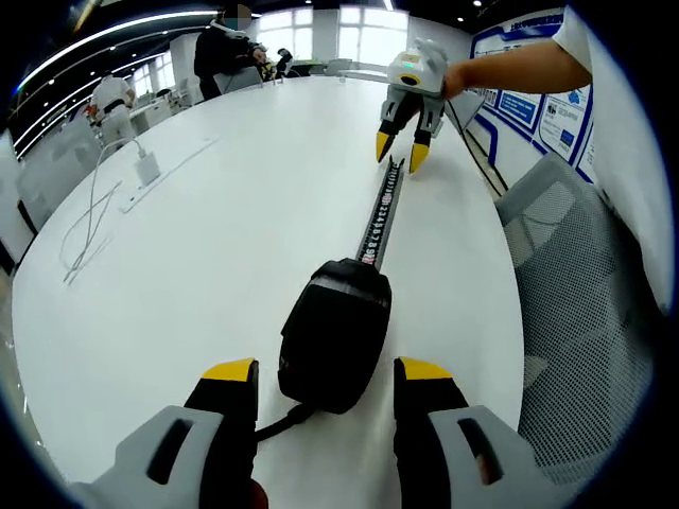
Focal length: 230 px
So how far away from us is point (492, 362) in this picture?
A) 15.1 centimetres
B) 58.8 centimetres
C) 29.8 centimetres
A
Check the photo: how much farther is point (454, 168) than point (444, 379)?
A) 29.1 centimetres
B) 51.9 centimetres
A
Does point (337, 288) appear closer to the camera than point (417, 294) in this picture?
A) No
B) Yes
B
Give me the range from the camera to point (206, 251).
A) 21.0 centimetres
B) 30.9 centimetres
A
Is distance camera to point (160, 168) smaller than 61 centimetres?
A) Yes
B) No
A
